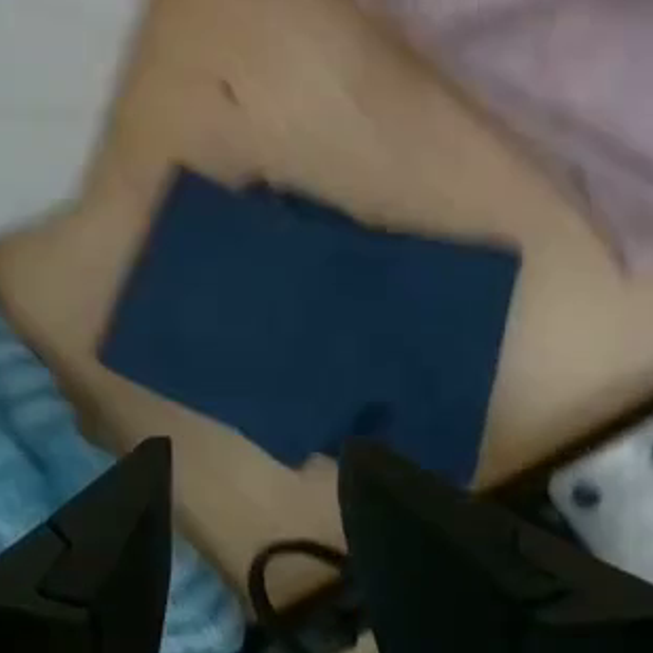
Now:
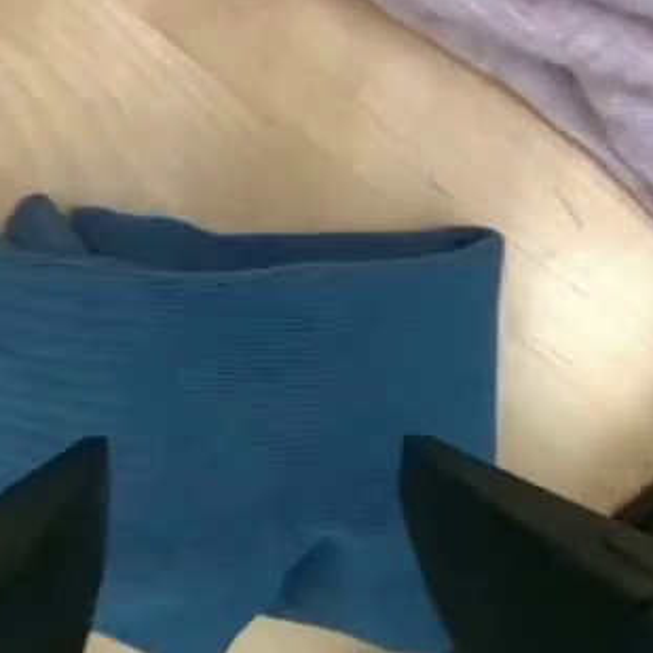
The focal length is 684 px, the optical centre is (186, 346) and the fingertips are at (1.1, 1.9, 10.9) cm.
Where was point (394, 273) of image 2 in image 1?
[457, 268]
